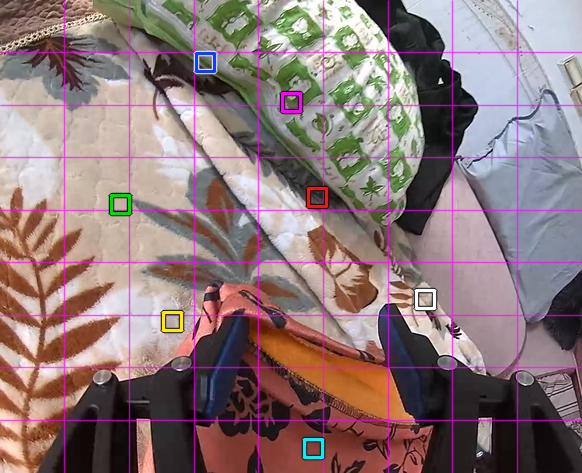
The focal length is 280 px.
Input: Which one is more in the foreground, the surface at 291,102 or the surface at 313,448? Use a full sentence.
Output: Of the surface at 291,102 and the surface at 313,448, the lower depth value goes to the surface at 313,448.
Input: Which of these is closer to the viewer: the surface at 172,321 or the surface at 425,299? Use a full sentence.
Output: For the surface at 172,321 versus the surface at 425,299, closer to the camera is the surface at 172,321.
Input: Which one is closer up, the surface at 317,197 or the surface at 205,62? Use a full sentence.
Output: Looking at the surface at 317,197 and the surface at 205,62, the camera sits closer to the surface at 205,62.
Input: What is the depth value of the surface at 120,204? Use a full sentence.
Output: By my estimate, the surface at 120,204 is 0.17 m from the camera.
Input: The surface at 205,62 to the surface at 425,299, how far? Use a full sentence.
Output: Measured point to point, the surface at 205,62 and the surface at 425,299 are 0.54 m apart.
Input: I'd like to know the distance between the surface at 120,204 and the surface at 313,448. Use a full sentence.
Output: The surface at 313,448 lies at a distance from the surface at 120,204 of about 0.22 m.
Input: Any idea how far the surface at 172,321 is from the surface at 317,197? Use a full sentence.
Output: Measured in 3D, the distance from the surface at 172,321 to the surface at 317,197 is 0.26 m.
